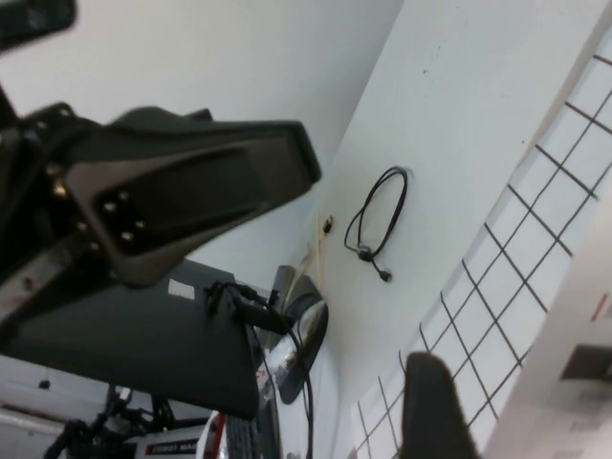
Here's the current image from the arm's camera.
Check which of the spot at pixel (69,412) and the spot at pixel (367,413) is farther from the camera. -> spot at pixel (69,412)
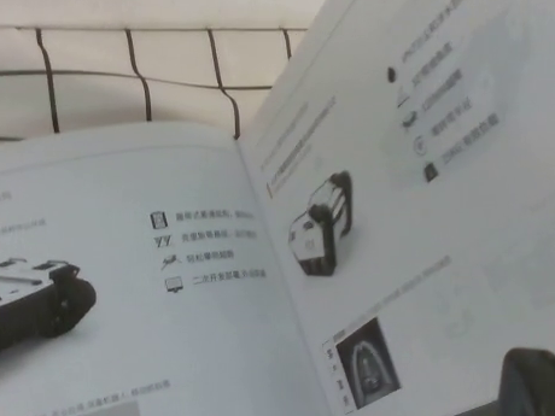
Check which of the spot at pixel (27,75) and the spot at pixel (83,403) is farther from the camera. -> spot at pixel (27,75)
